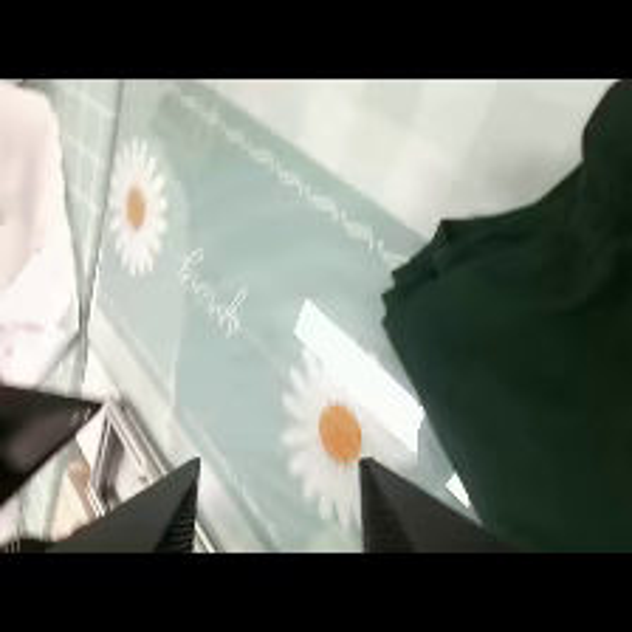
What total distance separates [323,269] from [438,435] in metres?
0.126

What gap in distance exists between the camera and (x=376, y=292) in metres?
0.358

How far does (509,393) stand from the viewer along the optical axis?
281 millimetres

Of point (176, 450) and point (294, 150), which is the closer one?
point (294, 150)

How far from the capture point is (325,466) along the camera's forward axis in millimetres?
414

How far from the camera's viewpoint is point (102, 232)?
0.684m

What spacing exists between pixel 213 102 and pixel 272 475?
10.86 inches

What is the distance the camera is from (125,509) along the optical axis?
0.499 feet

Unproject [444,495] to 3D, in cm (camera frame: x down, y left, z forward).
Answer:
(7.5, -8.8, 33.4)

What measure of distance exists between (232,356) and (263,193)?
127 millimetres

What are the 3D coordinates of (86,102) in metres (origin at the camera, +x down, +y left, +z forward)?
(-0.261, 0.198, 0.682)

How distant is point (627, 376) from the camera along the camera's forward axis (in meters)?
0.243

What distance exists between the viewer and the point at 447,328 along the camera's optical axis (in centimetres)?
30.3

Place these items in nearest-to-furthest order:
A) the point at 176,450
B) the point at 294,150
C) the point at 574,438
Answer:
the point at 574,438 → the point at 294,150 → the point at 176,450

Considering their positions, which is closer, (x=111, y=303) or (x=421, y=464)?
(x=421, y=464)

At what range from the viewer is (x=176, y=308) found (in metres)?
0.562

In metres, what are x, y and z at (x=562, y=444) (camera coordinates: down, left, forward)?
(0.038, -0.118, 0.266)

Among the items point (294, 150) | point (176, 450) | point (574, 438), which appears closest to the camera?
point (574, 438)

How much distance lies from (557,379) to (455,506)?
0.098m

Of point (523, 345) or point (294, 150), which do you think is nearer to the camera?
point (523, 345)

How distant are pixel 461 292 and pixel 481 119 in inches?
3.05

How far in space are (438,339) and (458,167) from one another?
0.081m

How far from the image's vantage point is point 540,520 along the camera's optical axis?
0.282m
